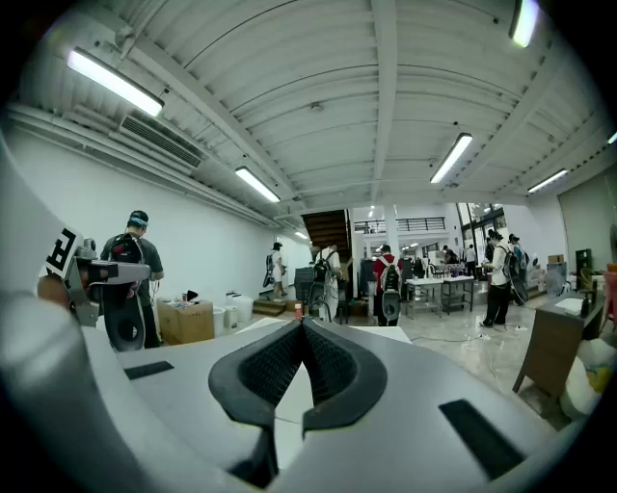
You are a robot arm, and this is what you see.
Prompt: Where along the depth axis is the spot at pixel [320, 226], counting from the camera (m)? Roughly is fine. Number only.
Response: 4.45

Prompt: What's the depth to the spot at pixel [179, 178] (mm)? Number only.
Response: 1670

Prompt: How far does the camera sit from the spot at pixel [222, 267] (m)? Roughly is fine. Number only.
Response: 2.95

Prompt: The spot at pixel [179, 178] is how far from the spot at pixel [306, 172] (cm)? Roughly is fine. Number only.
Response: 212

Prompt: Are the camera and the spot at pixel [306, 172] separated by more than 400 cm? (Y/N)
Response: N

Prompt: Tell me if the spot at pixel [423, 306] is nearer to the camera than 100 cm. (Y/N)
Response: N

